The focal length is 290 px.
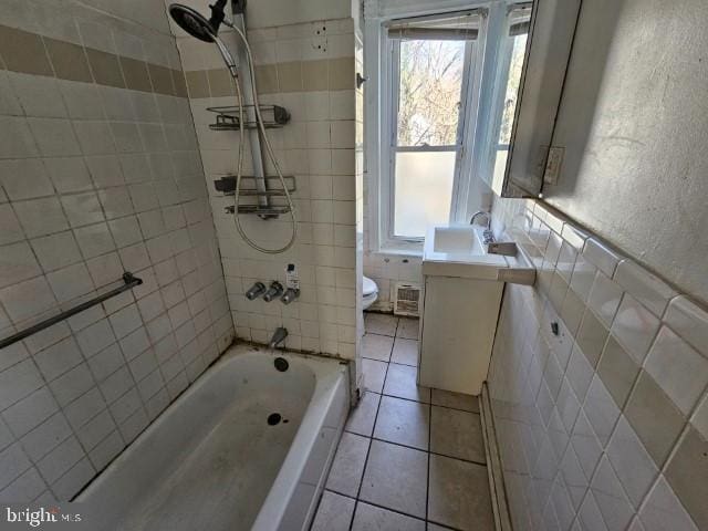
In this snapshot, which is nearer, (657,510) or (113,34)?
(657,510)

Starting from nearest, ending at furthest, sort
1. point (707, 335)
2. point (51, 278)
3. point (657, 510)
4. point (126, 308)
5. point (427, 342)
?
point (707, 335) → point (657, 510) → point (51, 278) → point (126, 308) → point (427, 342)

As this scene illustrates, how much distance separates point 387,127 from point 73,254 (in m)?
1.92

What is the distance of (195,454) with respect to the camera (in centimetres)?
134

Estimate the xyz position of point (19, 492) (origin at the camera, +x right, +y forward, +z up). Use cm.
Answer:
(-94, 82, -64)

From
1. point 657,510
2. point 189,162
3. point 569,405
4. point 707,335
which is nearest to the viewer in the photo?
point 707,335

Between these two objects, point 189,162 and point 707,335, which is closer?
point 707,335

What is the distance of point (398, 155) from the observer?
222 centimetres

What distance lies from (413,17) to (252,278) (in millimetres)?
1874

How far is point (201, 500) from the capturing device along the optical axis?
1.17m

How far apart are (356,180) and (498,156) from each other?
794 mm

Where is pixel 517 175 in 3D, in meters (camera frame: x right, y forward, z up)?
(0.59, 1.06, 0.33)

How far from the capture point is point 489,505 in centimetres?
122

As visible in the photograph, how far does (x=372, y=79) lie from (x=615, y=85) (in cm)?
165

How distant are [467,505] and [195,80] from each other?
82.8 inches

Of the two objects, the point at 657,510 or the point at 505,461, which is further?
the point at 505,461

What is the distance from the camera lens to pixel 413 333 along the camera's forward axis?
7.56ft

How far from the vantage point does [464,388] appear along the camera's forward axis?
1.74 meters

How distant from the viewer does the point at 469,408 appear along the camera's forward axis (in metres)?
1.67

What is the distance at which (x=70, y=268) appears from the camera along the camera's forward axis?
891 millimetres

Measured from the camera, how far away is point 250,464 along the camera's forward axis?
4.31 ft

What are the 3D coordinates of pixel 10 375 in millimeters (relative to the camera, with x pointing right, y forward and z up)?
(-919, 780, -294)

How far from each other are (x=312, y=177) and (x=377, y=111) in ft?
3.71
